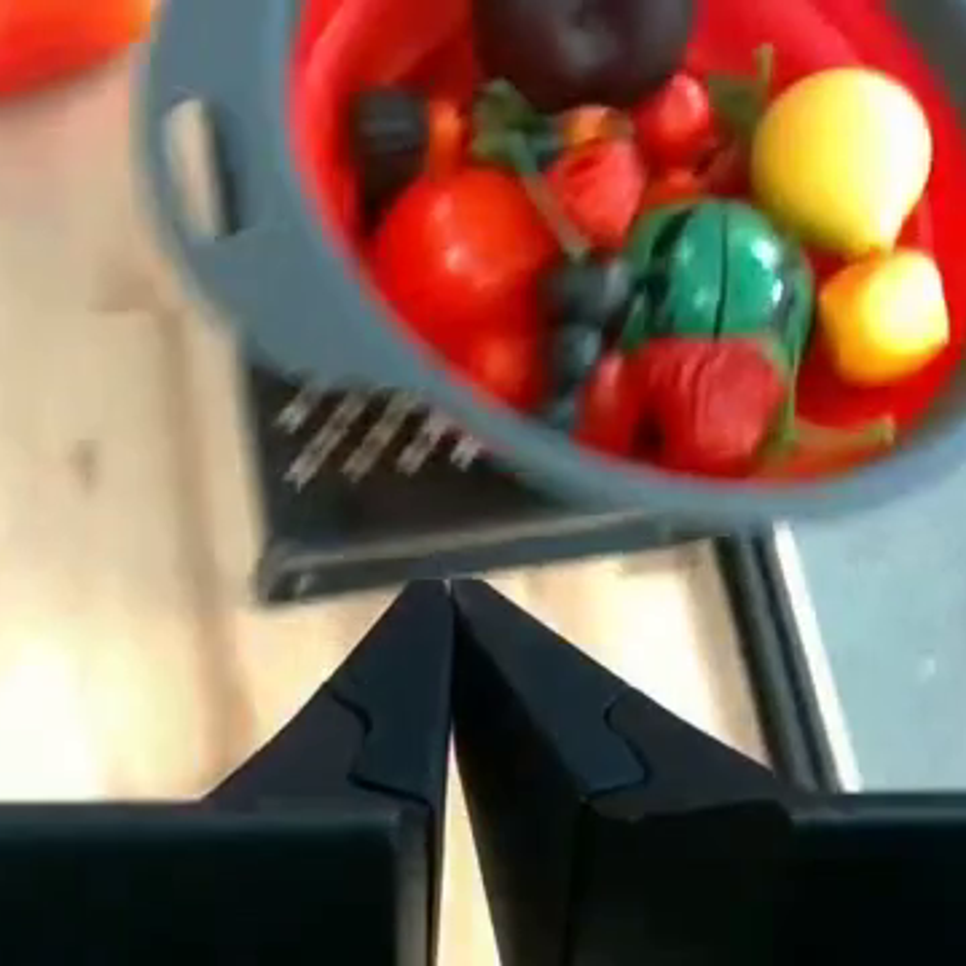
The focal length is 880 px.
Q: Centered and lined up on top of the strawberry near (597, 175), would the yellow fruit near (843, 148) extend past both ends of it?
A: yes
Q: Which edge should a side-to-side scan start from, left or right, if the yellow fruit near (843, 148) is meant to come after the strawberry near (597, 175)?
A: left
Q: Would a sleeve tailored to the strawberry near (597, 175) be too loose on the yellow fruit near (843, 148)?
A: no
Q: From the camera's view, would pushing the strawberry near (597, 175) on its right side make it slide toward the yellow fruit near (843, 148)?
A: no
